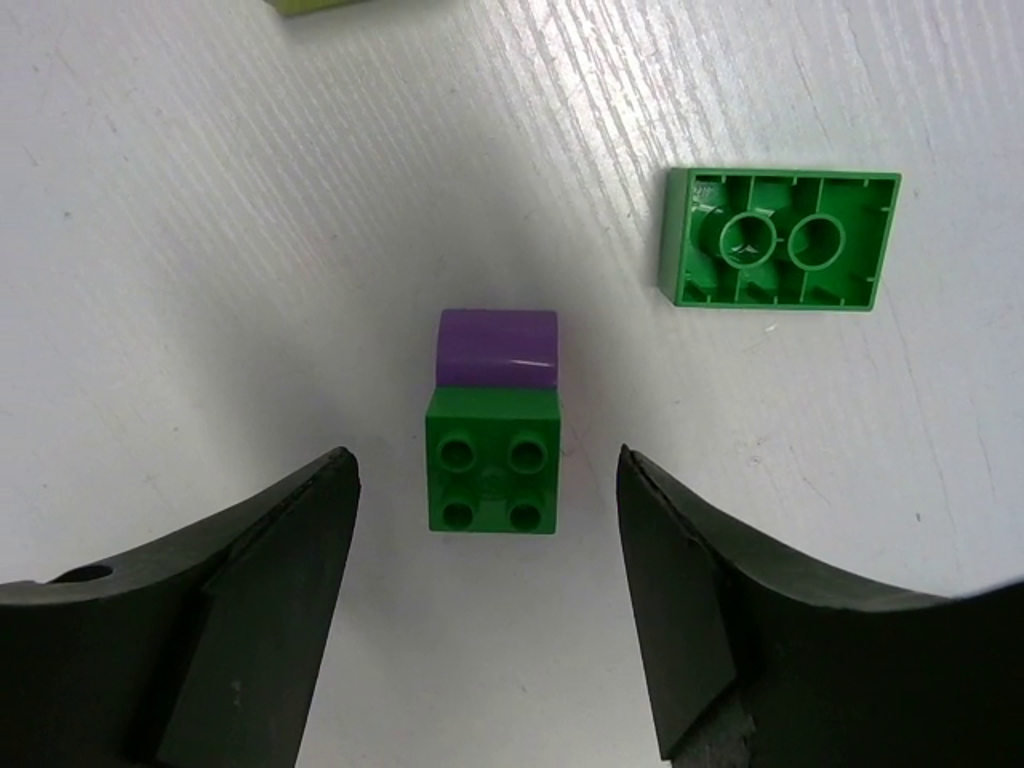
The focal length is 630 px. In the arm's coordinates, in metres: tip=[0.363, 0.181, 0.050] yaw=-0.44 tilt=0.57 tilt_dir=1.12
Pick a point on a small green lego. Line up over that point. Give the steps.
Small green lego: pixel (492, 439)
Going straight down, the gripper lands at: (486, 463)
Offset right in the picture ≈ 0.001 m
Offset up in the picture ≈ 0.006 m
Picture right, in the arm's axes = (cos(yaw), sin(yaw)) = (cos(-0.44), sin(-0.44)) = (0.905, -0.426)
Picture up, in the arm's axes = (-sin(yaw), cos(yaw)) = (0.426, 0.905)
Move = offset right × picture right + offset up × picture up = 0.001 × (0.905, -0.426) + 0.006 × (0.426, 0.905) = (0.003, 0.005) m
Goal = tip + move = (0.363, 0.181) + (0.003, 0.005) = (0.366, 0.186) m
Length of the move = √(0.003² + 0.005²) = 0.006 m
Lined up before moving (within 0.02 m)? 0.006 < 0.02, so yes
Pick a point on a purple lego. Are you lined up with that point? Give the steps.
Purple lego: pixel (488, 348)
Going straight down, the gripper lands at: (486, 463)
Offset right in the picture ≈ 0.001 m
Offset up in the picture ≈ 0.022 m
Picture right, in the arm's axes = (cos(yaw), sin(yaw)) = (cos(-0.44), sin(-0.44)) = (0.905, -0.426)
Picture up, in the arm's axes = (-sin(yaw), cos(yaw)) = (0.426, 0.905)
Move = offset right × picture right + offset up × picture up = 0.001 × (0.905, -0.426) + 0.022 × (0.426, 0.905) = (0.010, 0.019) m
Goal = tip + move = (0.363, 0.181) + (0.010, 0.019) = (0.373, 0.200) m
Length of the move = √(0.010² + 0.019²) = 0.021 m
Lined up (within 0.02 m)? 0.021 ≥ 0.02, so no
